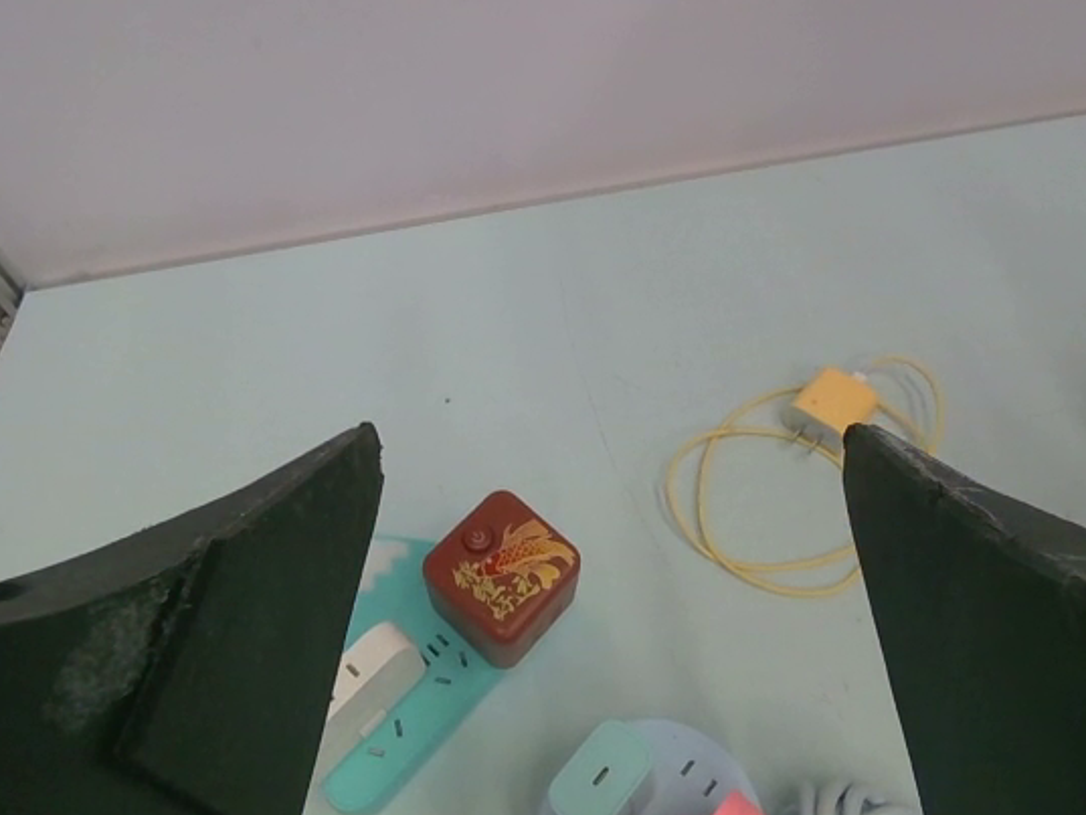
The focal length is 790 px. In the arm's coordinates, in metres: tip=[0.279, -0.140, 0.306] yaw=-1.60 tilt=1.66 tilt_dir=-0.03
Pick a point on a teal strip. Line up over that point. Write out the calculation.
Teal strip: pixel (401, 727)
Going straight down, the gripper lands at: (638, 792)
Offset right in the image ~ -0.111 m
Offset up in the image ~ 0.040 m
Image right, in the arm's axes = (cos(yaw), sin(yaw)) = (cos(-1.60), sin(-1.60)) = (-0.029, -1.000)
Image up, in the arm's axes = (-sin(yaw), cos(yaw)) = (1.000, -0.029)
Move = offset right * image right + offset up * image up = -0.111 * (-0.029, -1.000) + 0.040 * (1.000, -0.029) = (0.043, 0.110) m
New position = tip + move = (0.279, -0.140) + (0.043, 0.110) = (0.322, -0.030) m
Distance to move = sqrt(0.043**2 + 0.110**2) = 0.118 m
Already lined up (within 0.02 m)? 0.118 >= 0.02, so no
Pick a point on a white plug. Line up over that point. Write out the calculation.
White plug: pixel (371, 668)
Going straight down, the gripper lands at: (638, 792)
Offset right in the image ~ -0.110 m
Offset up in the image ~ 0.044 m
Image right, in the arm's axes = (cos(yaw), sin(yaw)) = (cos(-1.60), sin(-1.60)) = (-0.029, -1.000)
Image up, in the arm's axes = (-sin(yaw), cos(yaw)) = (1.000, -0.029)
Move = offset right * image right + offset up * image up = -0.110 * (-0.029, -1.000) + 0.044 * (1.000, -0.029) = (0.047, 0.109) m
New position = tip + move = (0.279, -0.140) + (0.047, 0.109) = (0.326, -0.031) m
Distance to move = sqrt(0.047**2 + 0.109**2) = 0.119 m
Already lined up (within 0.02 m)? 0.119 >= 0.02, so no
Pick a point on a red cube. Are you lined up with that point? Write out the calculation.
Red cube: pixel (500, 575)
Going straight down, the gripper lands at: (638, 792)
Offset right in the image ~ -0.059 m
Offset up in the image ~ 0.084 m
Image right, in the arm's axes = (cos(yaw), sin(yaw)) = (cos(-1.60), sin(-1.60)) = (-0.029, -1.000)
Image up, in the arm's axes = (-sin(yaw), cos(yaw)) = (1.000, -0.029)
Move = offset right * image right + offset up * image up = -0.059 * (-0.029, -1.000) + 0.084 * (1.000, -0.029) = (0.086, 0.057) m
New position = tip + move = (0.279, -0.140) + (0.086, 0.057) = (0.365, -0.083) m
Distance to move = sqrt(0.086**2 + 0.057**2) = 0.103 m
Lined up (within 0.02 m)? 0.103 >= 0.02, so no
